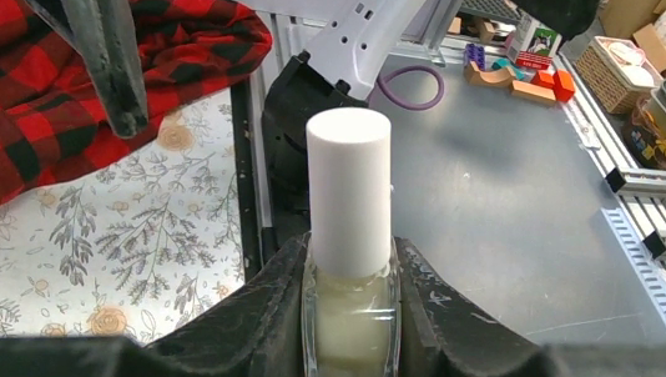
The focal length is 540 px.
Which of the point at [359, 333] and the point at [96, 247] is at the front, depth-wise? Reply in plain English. Measured from the camera, the closer of the point at [359, 333] and the point at [96, 247] is the point at [359, 333].
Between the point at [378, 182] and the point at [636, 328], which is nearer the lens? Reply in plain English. Looking at the point at [636, 328] and the point at [378, 182], the camera sits closer to the point at [378, 182].
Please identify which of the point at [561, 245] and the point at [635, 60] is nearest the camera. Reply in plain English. Between the point at [561, 245] and the point at [635, 60], the one closer to the camera is the point at [561, 245].
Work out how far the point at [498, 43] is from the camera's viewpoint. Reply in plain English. From the viewpoint of this photo, the point at [498, 43] is 93.0 centimetres away.
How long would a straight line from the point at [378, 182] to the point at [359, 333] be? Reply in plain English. As the crow flies, the point at [378, 182] to the point at [359, 333] is 3.2 centimetres.
